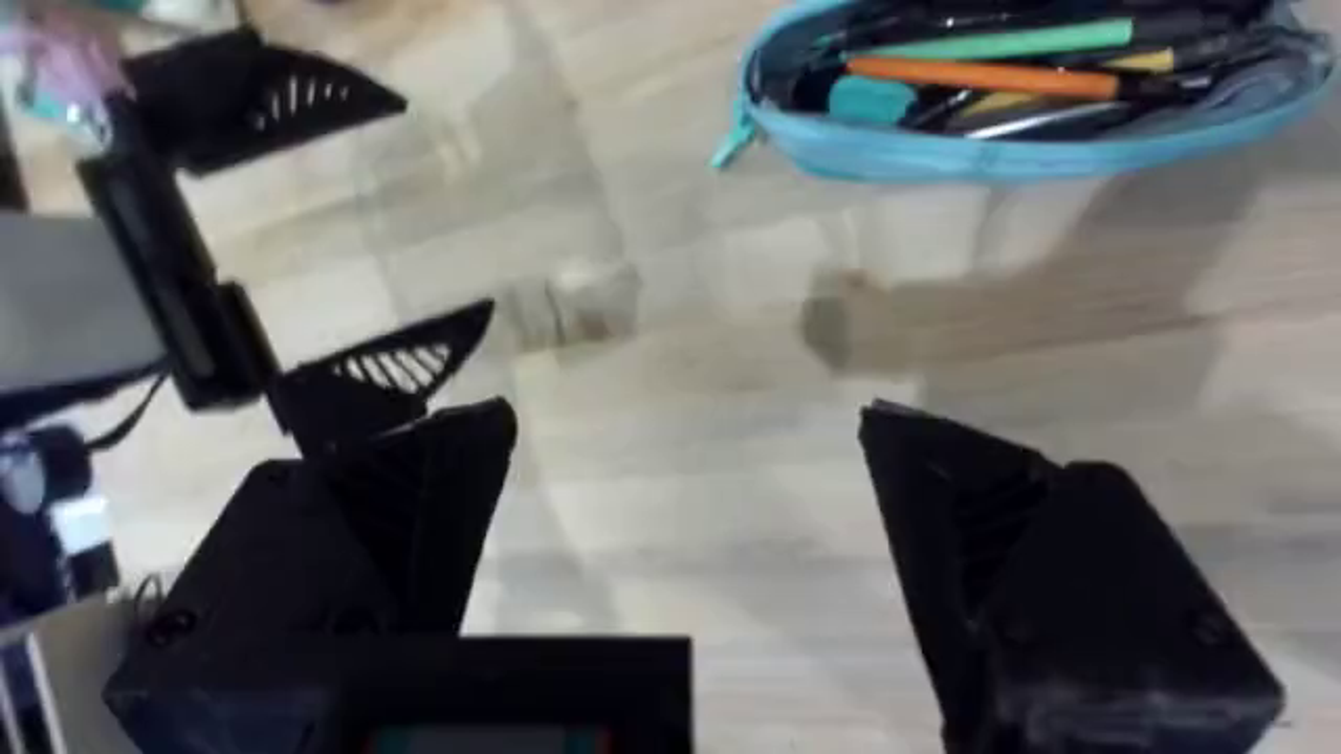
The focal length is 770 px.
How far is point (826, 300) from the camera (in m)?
0.423
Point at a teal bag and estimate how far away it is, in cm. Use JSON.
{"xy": [834, 149], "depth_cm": 35.5}
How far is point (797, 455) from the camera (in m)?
0.445
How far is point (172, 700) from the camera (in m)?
0.102
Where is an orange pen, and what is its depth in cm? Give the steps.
Pixel: (1073, 84)
Opposite edges: (847, 64), (1122, 89)
Size in pixels = sqrt((1122 - 847)^2 + (89 - 64)^2) = 276 px
True size ≈ 11.5 cm
Distance = focal length * true size / size in pixels = 770 * 11.5 / 276 = 32.1 cm
